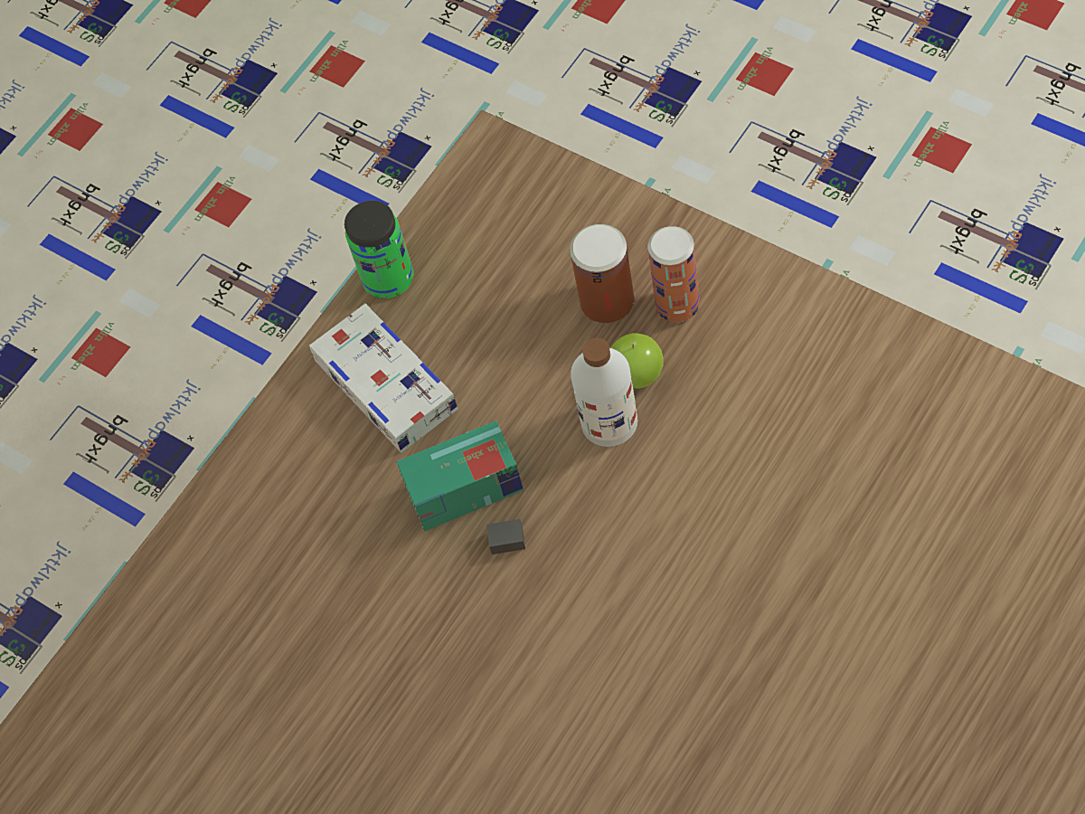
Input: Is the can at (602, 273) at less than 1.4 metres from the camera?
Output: No.
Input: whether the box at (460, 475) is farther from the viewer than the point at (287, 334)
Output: No.
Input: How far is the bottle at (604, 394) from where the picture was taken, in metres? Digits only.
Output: 2.28
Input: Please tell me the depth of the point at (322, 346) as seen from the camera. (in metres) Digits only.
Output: 2.45
